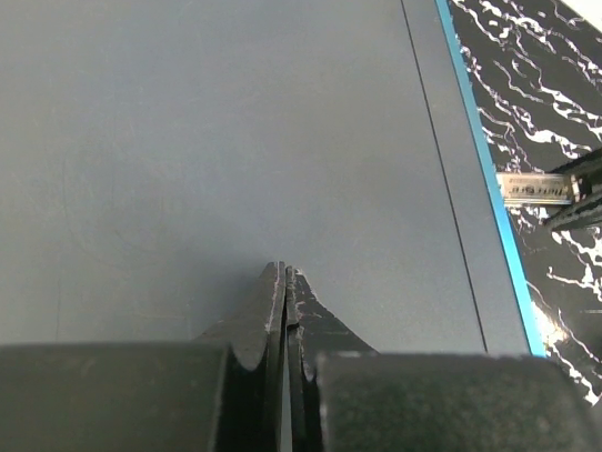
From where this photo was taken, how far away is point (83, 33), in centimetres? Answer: approximately 19.4 centimetres
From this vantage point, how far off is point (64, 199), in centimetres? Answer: approximately 16.9 centimetres
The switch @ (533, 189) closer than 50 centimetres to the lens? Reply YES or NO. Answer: YES
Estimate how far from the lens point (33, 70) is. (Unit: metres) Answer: approximately 0.188 metres
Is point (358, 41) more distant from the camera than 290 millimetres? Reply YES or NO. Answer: NO
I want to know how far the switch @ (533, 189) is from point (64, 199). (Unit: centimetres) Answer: approximately 20.0 centimetres
